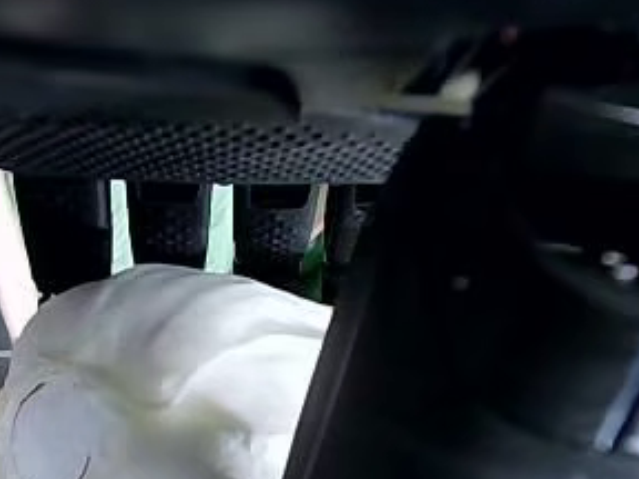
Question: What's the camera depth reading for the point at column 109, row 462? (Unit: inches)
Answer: About 3.6 inches.

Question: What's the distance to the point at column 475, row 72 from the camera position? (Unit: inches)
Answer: About 2.3 inches.

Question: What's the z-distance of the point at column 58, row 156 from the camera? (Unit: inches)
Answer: About 3.7 inches.

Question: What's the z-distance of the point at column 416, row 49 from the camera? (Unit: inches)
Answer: About 2.2 inches.

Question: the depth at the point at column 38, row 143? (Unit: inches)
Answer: About 3.6 inches.

